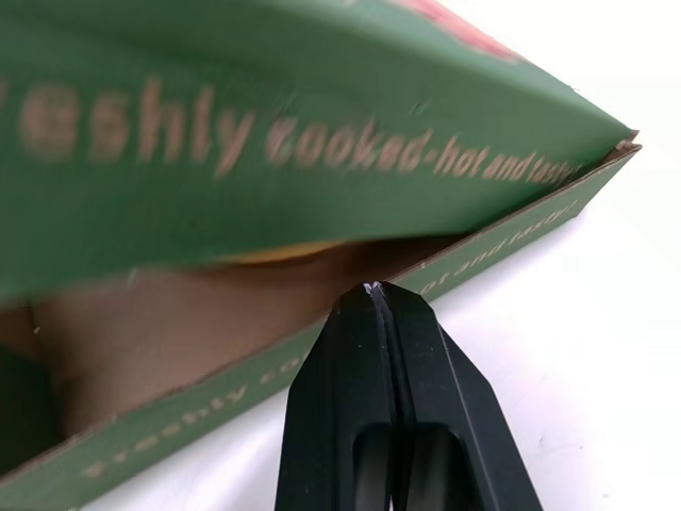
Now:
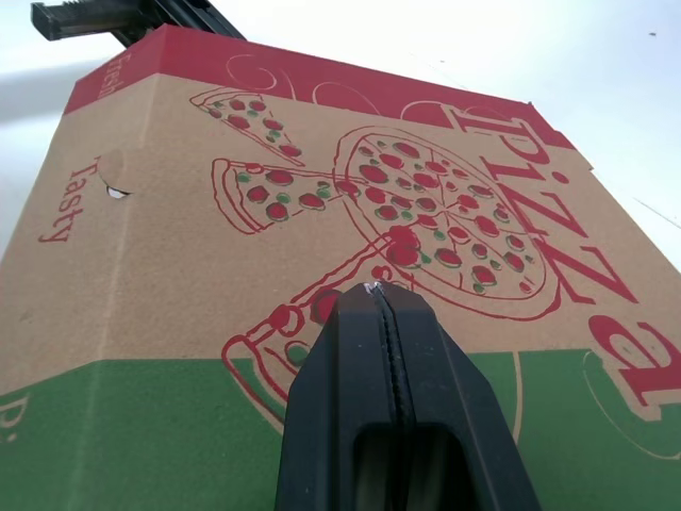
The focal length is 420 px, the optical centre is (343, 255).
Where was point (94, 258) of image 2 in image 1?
out of view
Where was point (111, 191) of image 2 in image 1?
out of view
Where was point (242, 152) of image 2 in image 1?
out of view
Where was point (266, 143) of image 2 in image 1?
out of view
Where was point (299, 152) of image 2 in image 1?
out of view
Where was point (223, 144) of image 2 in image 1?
out of view
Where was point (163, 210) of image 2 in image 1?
out of view
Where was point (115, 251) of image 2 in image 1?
out of view
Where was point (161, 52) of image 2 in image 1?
out of view
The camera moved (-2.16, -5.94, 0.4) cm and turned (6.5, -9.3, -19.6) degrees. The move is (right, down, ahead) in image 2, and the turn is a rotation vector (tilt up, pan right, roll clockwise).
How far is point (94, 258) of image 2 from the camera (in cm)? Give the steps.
Match in image 1: out of view, so can't triangulate
Depth by eye ≈ 10.3 cm
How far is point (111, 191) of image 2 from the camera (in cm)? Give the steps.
Match in image 1: out of view, so can't triangulate
Depth by eye ≈ 11.9 cm
